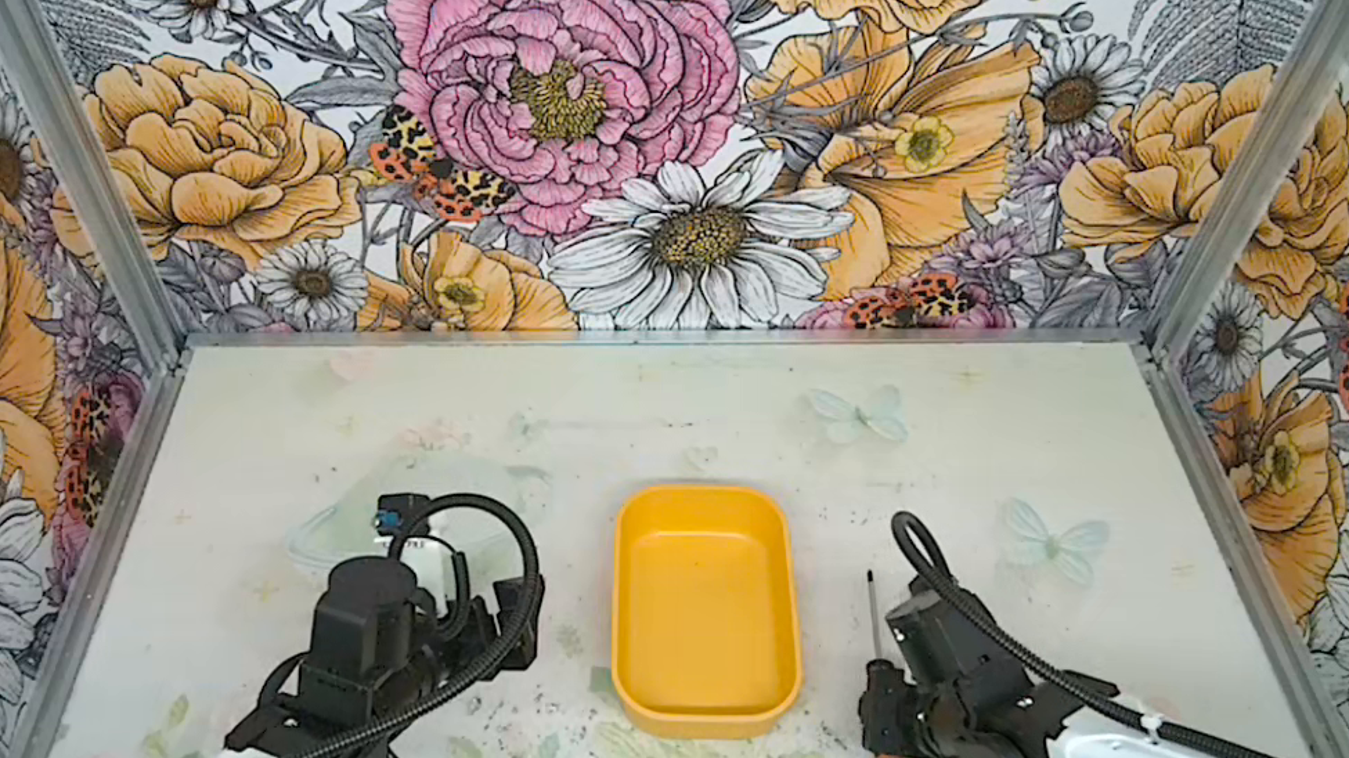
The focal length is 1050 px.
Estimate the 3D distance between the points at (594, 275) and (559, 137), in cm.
18.6
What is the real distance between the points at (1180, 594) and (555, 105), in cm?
78.6
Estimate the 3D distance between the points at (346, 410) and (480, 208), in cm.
26.9
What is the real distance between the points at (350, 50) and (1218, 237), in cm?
93.3
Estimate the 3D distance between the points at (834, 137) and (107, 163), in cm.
75.1
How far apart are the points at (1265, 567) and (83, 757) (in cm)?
116.3
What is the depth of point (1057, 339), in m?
1.26
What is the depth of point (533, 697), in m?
0.95
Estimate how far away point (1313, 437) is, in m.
1.03
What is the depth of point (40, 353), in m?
1.03
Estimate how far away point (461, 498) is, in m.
0.72
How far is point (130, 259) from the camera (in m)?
1.15
